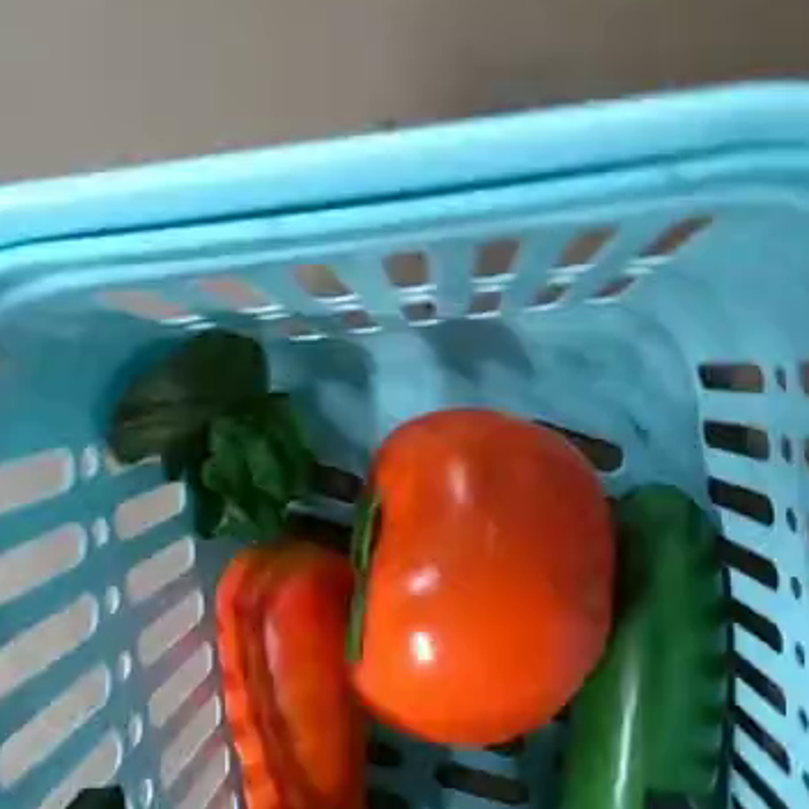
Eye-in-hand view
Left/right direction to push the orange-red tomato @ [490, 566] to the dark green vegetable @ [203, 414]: left.
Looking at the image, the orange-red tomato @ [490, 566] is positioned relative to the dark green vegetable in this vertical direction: down.
